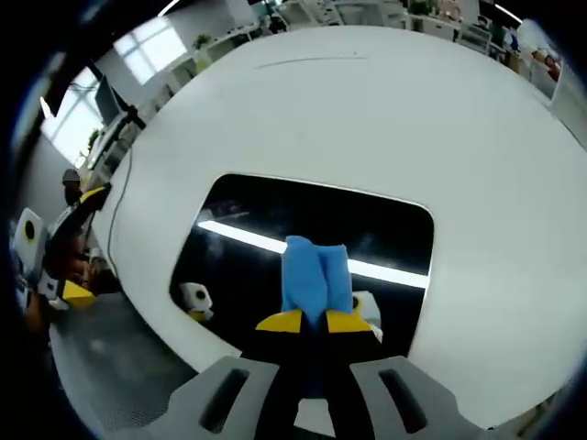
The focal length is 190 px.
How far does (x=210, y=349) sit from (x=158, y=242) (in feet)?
0.510

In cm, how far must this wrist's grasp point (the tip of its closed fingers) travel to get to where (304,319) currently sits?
3.4

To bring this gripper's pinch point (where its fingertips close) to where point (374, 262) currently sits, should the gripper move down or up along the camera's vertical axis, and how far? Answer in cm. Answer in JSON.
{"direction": "up", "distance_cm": 2.8}

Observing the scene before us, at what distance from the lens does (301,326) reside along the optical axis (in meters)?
0.085

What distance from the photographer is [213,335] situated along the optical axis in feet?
0.453

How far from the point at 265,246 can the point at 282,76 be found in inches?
14.00

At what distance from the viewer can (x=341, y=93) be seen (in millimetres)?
235

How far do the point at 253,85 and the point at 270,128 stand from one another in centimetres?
19.7

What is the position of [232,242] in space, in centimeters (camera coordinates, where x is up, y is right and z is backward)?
(-1.6, -6.5, -16.8)

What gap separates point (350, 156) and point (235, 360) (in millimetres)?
188

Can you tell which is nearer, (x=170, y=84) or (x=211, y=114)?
(x=211, y=114)

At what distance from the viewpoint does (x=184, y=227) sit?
19.7 cm

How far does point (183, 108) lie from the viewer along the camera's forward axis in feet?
1.296

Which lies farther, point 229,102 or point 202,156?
point 229,102

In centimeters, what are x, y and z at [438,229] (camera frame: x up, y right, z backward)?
(-0.4, 11.2, -13.3)

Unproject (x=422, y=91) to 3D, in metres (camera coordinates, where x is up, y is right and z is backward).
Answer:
(0.214, 0.189, -0.211)

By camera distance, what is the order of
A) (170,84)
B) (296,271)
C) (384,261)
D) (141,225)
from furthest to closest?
(170,84) → (141,225) → (384,261) → (296,271)

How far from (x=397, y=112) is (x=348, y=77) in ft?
0.435

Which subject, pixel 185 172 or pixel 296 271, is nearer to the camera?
pixel 296 271

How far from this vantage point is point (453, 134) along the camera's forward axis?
6.56 inches

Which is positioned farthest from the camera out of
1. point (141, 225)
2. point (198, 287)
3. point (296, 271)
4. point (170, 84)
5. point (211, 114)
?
point (170, 84)

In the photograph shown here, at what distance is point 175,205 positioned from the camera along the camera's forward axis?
0.218m

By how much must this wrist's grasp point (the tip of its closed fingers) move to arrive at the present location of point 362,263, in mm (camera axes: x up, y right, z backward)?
(27, 31, -7)

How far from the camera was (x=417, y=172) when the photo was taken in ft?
0.519

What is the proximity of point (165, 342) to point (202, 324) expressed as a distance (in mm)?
74

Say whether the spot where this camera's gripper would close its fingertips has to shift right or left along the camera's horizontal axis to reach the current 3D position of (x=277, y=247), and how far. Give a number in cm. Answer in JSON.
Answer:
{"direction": "left", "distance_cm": 3.3}

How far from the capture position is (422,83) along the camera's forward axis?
0.220m
